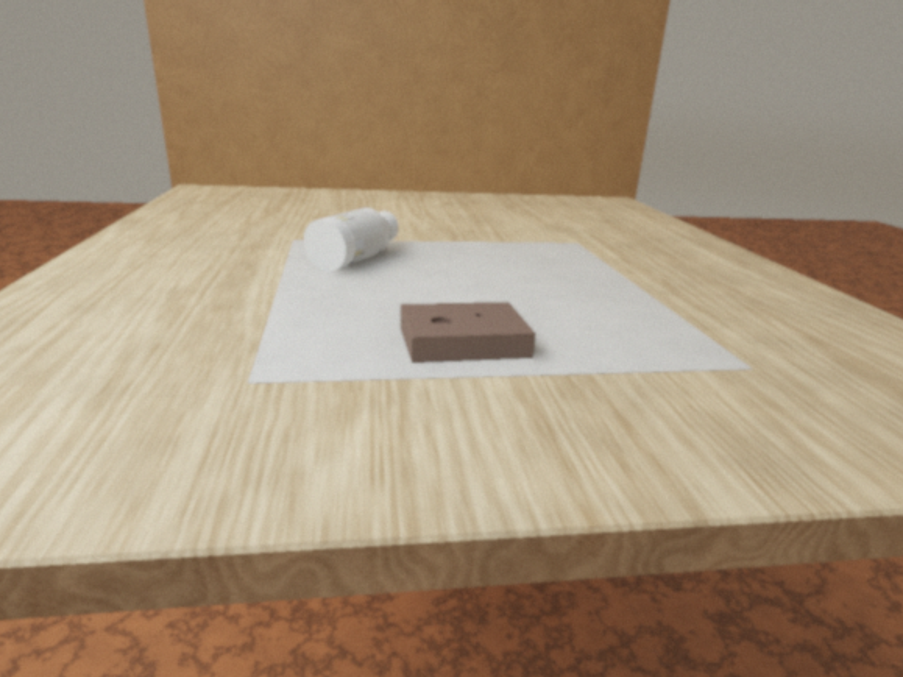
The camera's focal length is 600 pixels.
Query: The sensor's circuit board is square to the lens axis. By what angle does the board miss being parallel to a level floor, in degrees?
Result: 68
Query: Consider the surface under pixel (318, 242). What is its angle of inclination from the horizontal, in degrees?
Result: 90
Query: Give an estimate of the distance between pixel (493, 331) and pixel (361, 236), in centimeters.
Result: 22.0
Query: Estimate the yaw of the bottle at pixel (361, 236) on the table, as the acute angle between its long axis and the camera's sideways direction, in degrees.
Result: 63
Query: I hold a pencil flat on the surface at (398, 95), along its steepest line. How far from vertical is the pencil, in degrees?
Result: 0
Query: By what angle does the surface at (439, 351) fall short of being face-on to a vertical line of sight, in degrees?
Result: 90
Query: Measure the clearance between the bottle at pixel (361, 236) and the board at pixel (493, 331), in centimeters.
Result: 13.4
